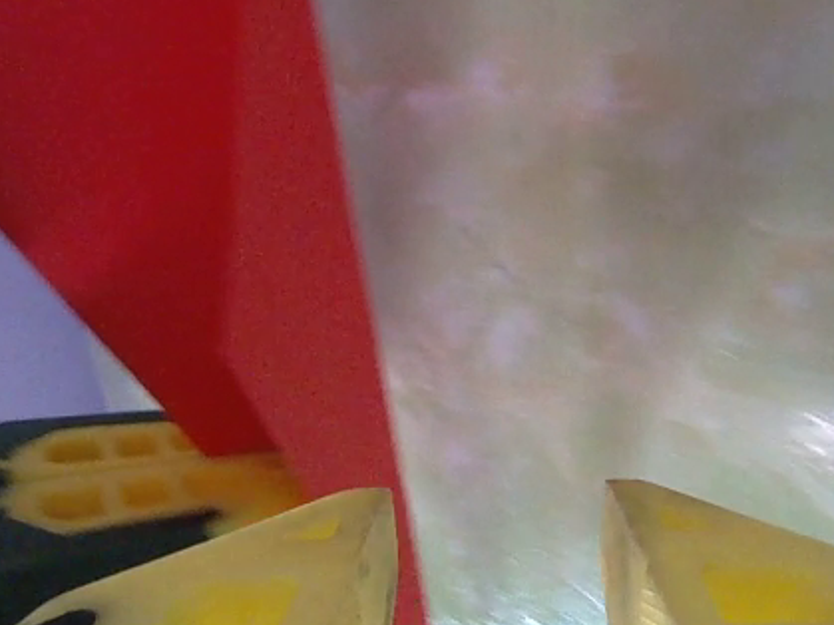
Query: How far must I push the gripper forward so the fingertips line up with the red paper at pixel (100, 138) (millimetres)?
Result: about 56 mm
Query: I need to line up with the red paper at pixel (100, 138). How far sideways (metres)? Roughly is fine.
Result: left: 0.07 m
